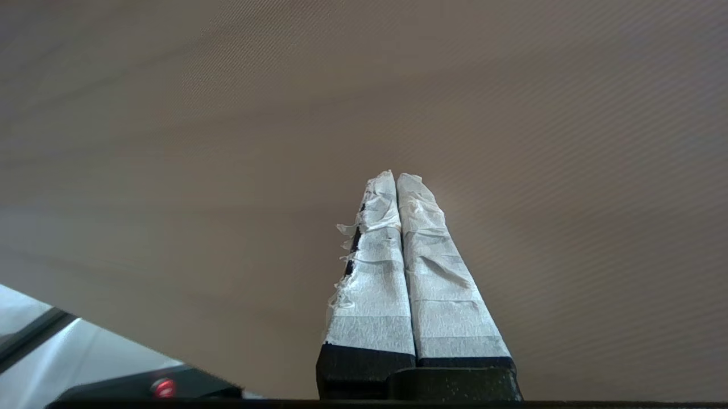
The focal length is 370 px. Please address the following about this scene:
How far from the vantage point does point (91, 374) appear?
17.60 inches

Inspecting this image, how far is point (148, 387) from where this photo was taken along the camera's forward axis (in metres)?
0.502

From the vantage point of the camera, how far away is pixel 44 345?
409mm

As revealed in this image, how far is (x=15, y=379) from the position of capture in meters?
0.388

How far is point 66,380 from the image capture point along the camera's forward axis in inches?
16.77
